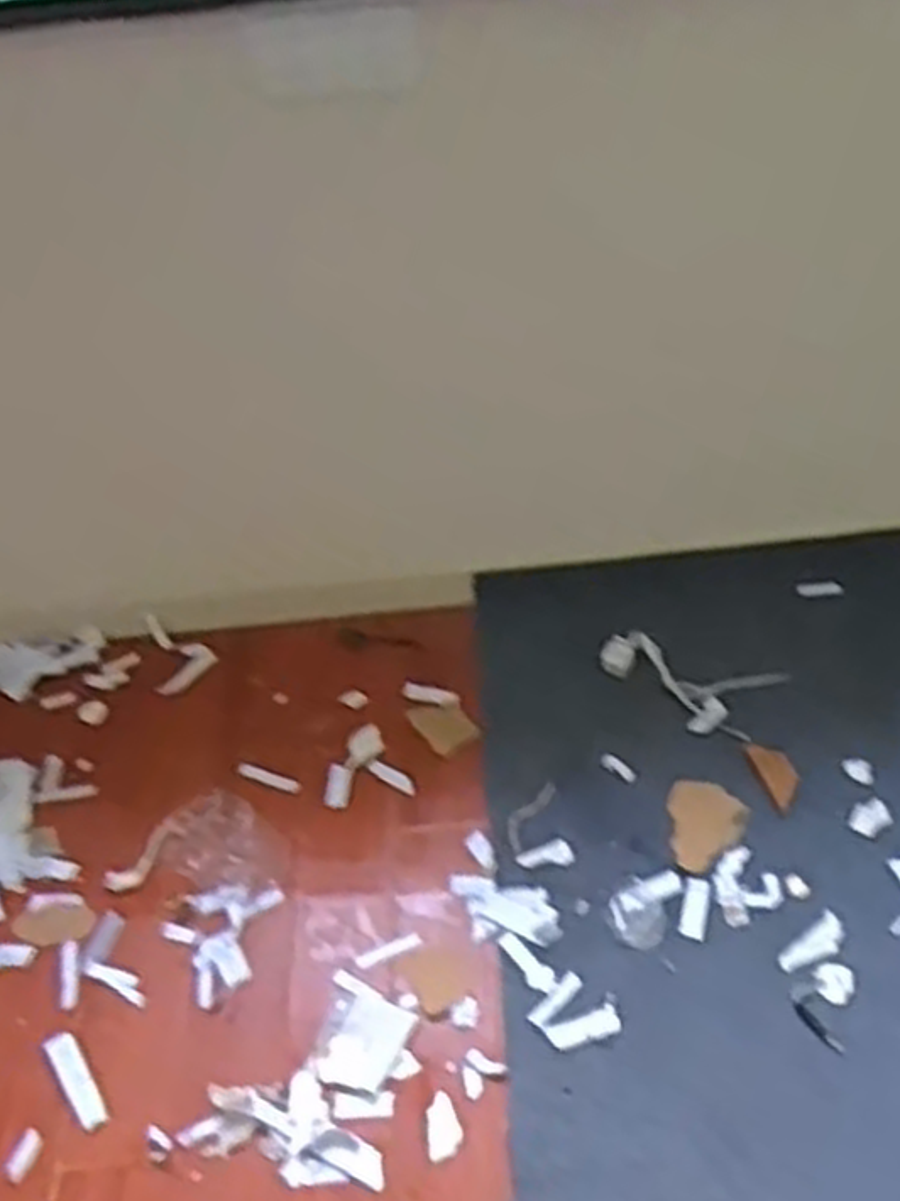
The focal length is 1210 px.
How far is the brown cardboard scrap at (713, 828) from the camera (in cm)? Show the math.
Opposite edges: (700, 781), (700, 875)
True size ≈ 12.8 cm
Apparent size = 875 - 781 = 94 px
Depth = focal length * true size / apparent size = 1210 * 12.8 / 94 = 164.8 cm
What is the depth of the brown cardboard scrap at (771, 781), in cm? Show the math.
Opposite edges: (745, 744), (786, 813)
True size ≈ 11.1 cm
Apparent size = sqrt((786 - 745)^2 + (813 - 744)^2) = 80 px
Depth = focal length * true size / apparent size = 1210 * 11.1 / 80 = 167.9 cm
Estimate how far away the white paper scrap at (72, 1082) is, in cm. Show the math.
Opposite edges: (56, 1034), (98, 1130)
True size ≈ 12.7 cm
Apparent size = sqrt((98 - 56)^2 + (1130 - 1034)^2) = 105 px
Depth = focal length * true size / apparent size = 1210 * 12.7 / 105 = 146.4 cm
